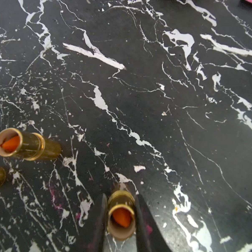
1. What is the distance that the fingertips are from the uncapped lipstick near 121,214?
Looks like 13 millimeters.
